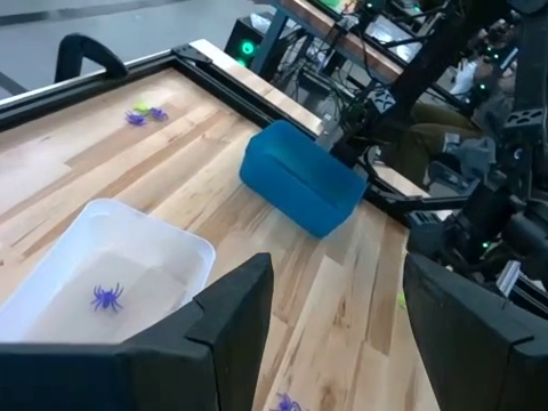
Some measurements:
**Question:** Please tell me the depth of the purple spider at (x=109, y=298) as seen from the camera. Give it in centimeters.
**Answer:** 36.9 cm.

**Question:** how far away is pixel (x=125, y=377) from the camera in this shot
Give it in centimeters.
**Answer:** 3.6 cm.

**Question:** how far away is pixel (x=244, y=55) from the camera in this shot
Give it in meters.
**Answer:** 2.171 m.

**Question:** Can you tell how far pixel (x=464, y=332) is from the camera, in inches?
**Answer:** 2.7 in.

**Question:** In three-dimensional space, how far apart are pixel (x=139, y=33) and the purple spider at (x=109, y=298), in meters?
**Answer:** 2.596 m.

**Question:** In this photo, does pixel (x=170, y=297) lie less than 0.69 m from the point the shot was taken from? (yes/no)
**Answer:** Yes.

